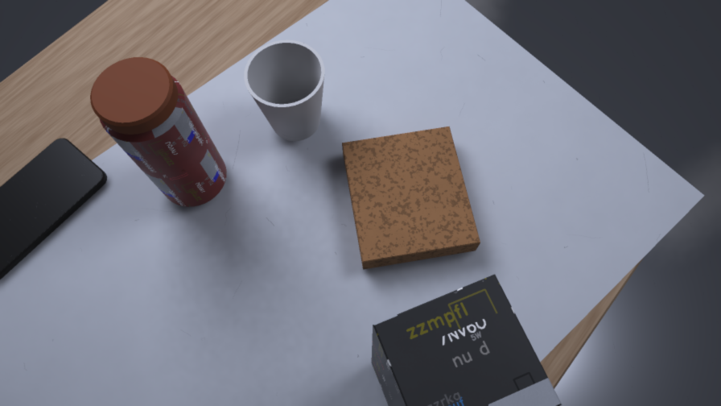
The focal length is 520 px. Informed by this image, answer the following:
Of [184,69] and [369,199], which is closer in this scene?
[369,199]

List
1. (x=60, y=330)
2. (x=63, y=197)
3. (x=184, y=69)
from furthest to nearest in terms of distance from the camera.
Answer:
(x=184, y=69) → (x=63, y=197) → (x=60, y=330)

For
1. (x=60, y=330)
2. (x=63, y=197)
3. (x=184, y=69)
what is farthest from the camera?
(x=184, y=69)

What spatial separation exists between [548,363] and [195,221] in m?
0.344

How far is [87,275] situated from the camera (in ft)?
1.590

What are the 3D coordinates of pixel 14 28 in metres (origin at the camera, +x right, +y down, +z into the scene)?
(-1.172, -0.591, 1.780)

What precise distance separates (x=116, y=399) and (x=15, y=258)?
0.165 m

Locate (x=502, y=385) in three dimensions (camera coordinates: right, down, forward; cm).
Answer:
(6.9, 8.8, 25.4)

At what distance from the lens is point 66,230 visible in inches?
19.75

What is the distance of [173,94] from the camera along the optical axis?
382 mm

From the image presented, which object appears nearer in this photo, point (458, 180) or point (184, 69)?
point (458, 180)

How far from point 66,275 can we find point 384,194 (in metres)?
0.303

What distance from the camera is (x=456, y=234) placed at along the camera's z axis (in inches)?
18.40

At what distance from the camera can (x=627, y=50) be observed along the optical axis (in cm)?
170.5

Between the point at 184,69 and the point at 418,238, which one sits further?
the point at 184,69

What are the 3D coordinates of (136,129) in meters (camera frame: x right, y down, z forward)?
(-0.160, -0.053, 0.374)

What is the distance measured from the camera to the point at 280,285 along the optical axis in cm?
47.8

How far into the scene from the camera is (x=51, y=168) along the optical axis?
518 millimetres

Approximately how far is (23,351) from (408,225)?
1.165 ft

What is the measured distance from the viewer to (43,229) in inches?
19.43

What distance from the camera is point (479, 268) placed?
481 mm

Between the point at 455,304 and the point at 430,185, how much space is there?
22.7 centimetres

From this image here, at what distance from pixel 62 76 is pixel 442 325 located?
51.5 cm
